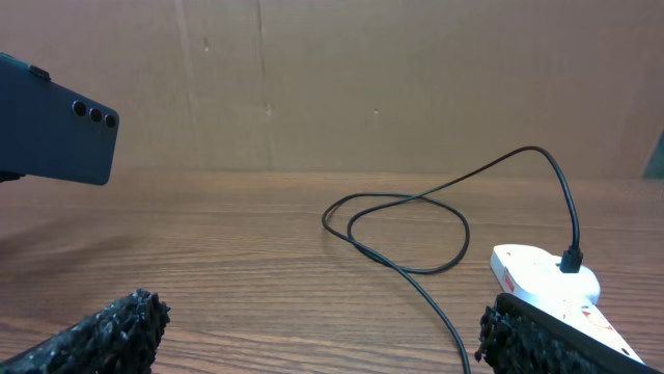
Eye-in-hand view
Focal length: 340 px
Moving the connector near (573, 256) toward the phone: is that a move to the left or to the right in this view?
left
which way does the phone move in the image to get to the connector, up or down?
down
